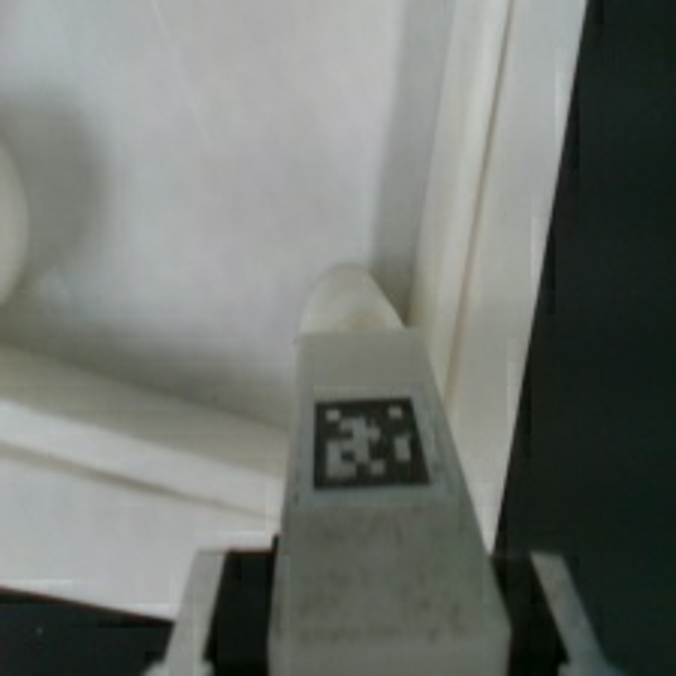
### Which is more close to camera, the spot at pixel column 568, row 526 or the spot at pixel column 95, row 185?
the spot at pixel column 95, row 185

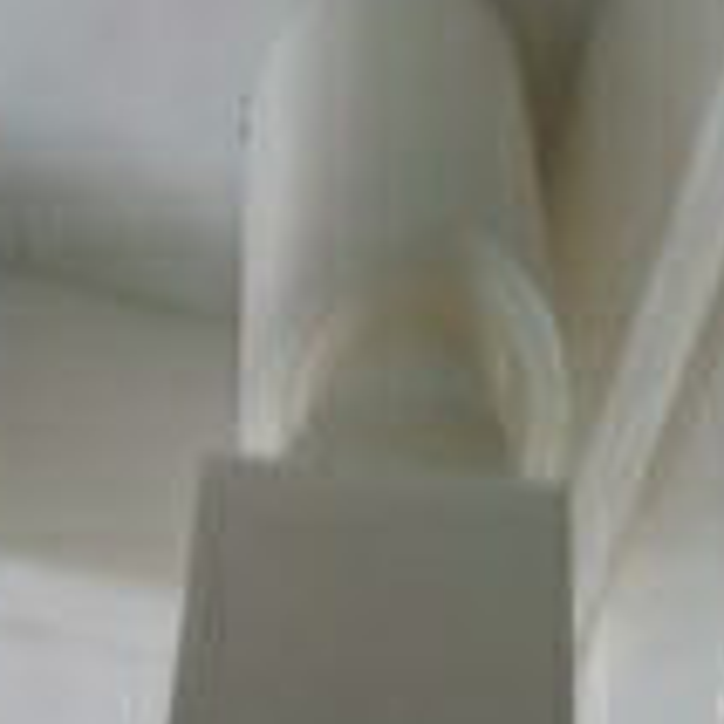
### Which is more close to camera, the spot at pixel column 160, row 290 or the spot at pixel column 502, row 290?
the spot at pixel column 502, row 290

